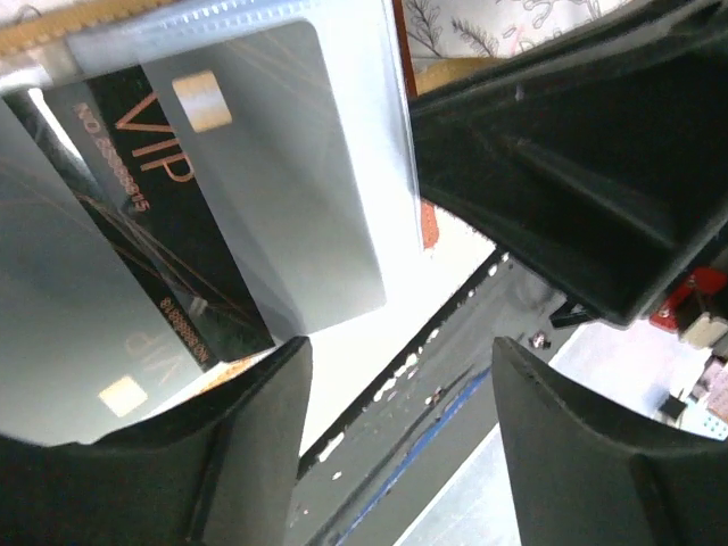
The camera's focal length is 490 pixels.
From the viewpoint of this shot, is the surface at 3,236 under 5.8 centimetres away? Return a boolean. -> false
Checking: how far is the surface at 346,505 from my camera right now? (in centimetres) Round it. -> That's 25 centimetres.
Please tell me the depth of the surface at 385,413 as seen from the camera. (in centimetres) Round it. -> Roughly 23 centimetres.
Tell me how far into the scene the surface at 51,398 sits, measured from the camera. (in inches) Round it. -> Around 5 inches.
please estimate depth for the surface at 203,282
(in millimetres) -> I'd estimate 134 millimetres.
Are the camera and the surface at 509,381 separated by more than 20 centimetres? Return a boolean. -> false
